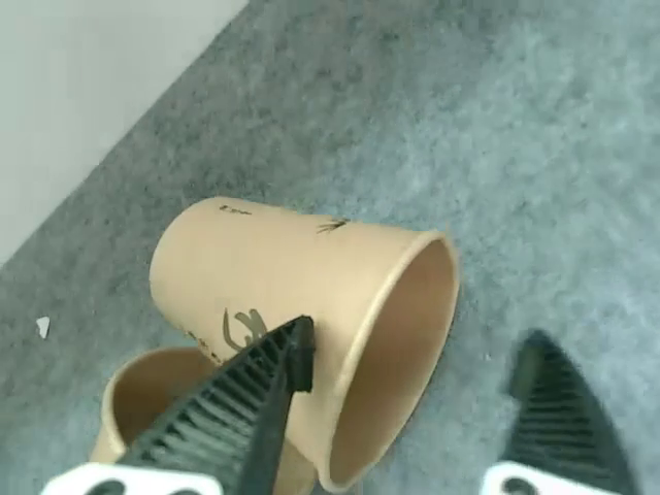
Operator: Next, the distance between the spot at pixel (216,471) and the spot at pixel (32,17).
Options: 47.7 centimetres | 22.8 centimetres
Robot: 22.8 centimetres
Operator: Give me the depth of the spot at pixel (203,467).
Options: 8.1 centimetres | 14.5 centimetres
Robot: 8.1 centimetres
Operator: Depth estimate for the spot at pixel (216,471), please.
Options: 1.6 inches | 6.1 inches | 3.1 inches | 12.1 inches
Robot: 3.1 inches
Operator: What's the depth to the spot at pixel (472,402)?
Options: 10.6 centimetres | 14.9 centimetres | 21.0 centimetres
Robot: 14.9 centimetres
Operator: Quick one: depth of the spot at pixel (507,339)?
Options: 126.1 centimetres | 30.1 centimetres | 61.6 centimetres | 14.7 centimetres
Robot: 14.7 centimetres
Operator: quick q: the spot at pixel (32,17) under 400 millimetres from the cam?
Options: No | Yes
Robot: Yes
